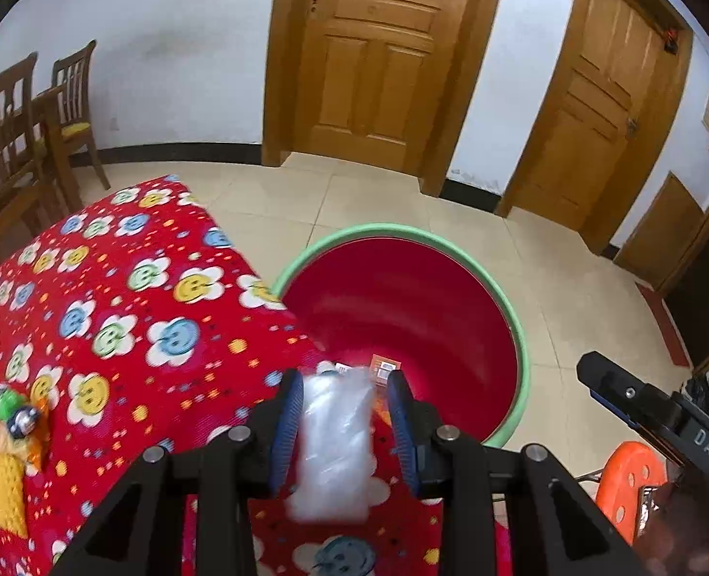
Relative to the camera, pixel 501,410 sits at a depth of 0.221 metres.
Seen from the camera, of pixel 331,189 and pixel 377,240 the further one is pixel 331,189.
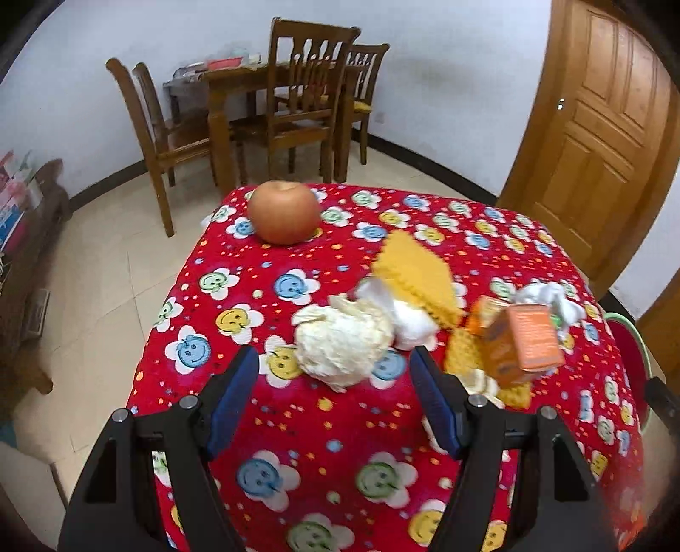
Relative to the camera, pixel 460,81 sits at a depth of 1.175 metres.
Seen from the camera, of pixel 288,369 and pixel 125,268 the further one is pixel 125,268.
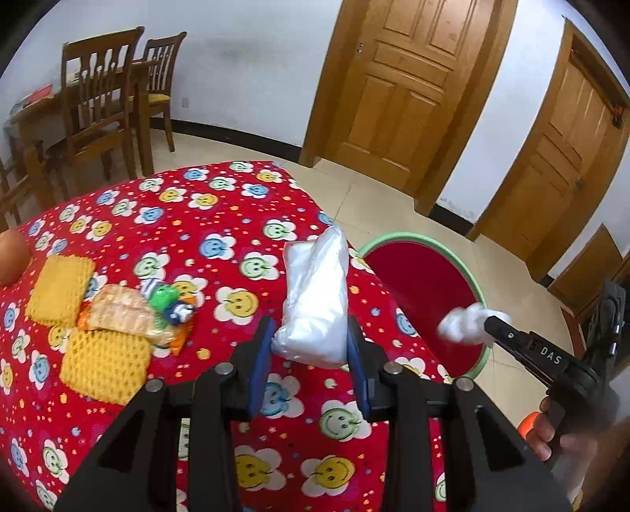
Relative to the camera, pixel 492,149 sits at a depth of 1.059 metres.
Seen from the camera, of pixel 470,232 and pixel 237,266 the further one is pixel 470,232.
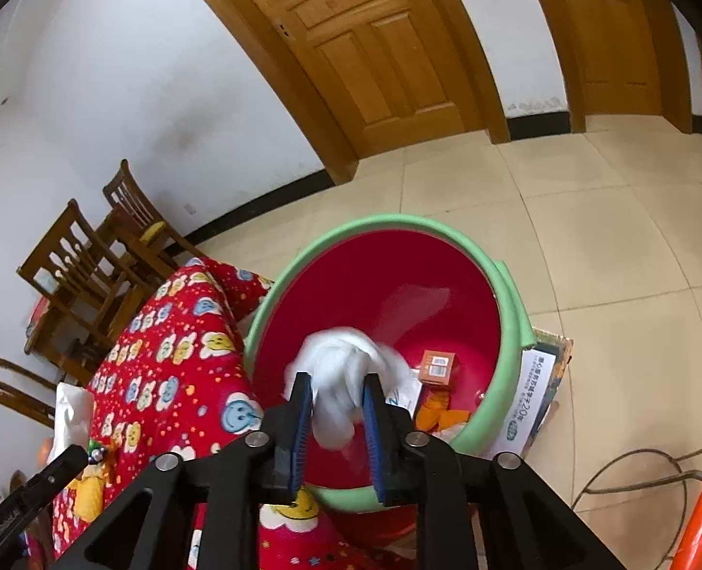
Relative to the camera, pixel 450,427 sits at a depth of 0.339 metres.
Seen from the camera, of pixel 523,331 and pixel 373,296 the further one is pixel 373,296.
